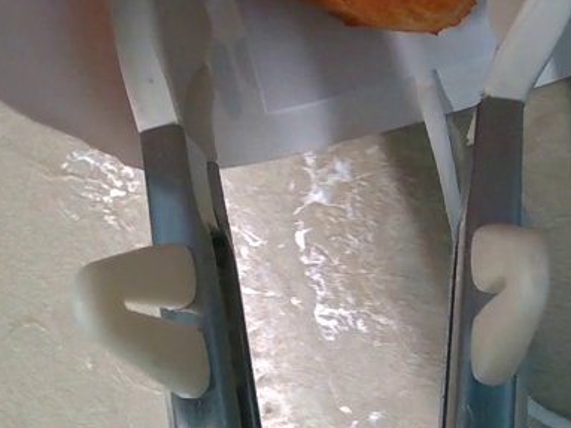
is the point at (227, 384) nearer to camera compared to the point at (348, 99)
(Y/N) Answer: Y
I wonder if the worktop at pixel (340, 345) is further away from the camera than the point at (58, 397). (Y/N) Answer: N
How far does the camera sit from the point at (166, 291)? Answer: 7.3cm
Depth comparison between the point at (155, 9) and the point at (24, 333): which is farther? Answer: the point at (24, 333)
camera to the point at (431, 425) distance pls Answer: 14.6cm
